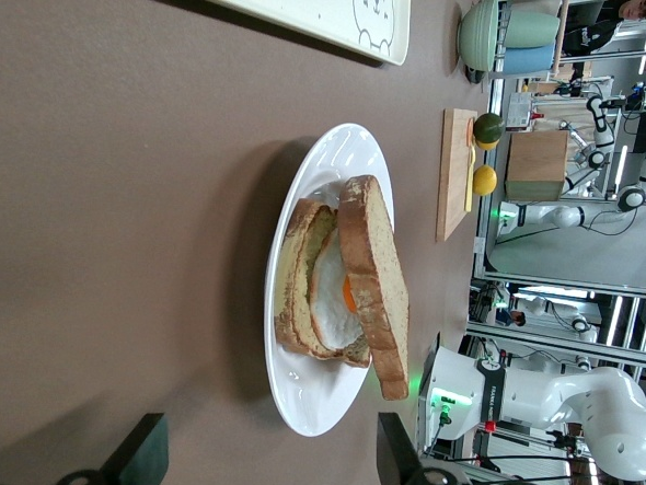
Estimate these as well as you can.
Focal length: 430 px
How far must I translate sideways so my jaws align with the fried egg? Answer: 34 millimetres to the right
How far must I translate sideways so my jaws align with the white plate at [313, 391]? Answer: 21 millimetres to the right
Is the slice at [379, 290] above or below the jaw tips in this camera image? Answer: above
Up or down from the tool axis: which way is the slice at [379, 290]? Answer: up
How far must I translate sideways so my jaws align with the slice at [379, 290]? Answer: 59 millimetres to the right
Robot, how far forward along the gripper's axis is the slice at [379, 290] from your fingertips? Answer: 100 millimetres
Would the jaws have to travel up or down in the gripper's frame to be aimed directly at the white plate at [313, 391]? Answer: down
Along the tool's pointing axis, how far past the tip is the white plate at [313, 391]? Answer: 148 millimetres
